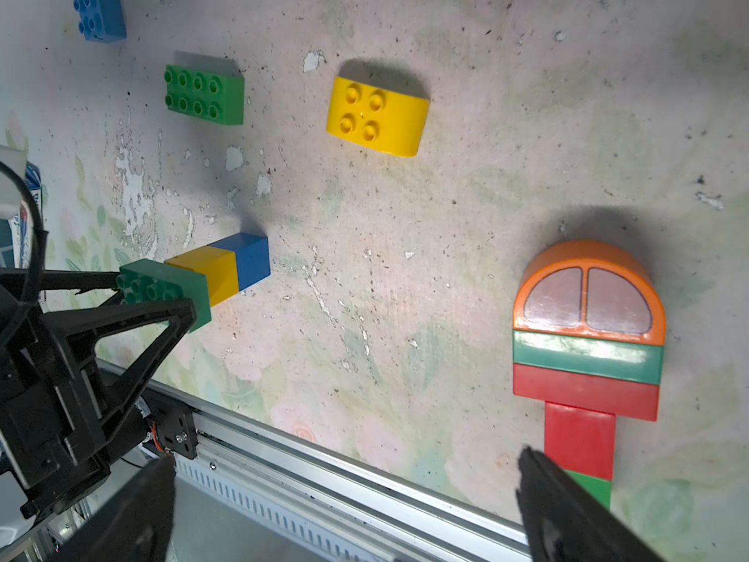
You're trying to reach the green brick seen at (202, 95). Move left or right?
That's left.
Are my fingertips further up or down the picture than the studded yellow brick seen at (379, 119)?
The fingertips are further down in the picture.
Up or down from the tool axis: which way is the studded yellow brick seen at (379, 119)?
It's up.
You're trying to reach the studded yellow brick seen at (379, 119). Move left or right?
That's right.
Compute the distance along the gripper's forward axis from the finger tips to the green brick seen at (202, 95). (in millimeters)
Around 241 mm to go.
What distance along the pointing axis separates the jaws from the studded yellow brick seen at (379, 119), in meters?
0.167 m or so.
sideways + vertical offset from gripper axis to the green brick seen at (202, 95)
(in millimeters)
Shift 103 mm left and 58 mm up.
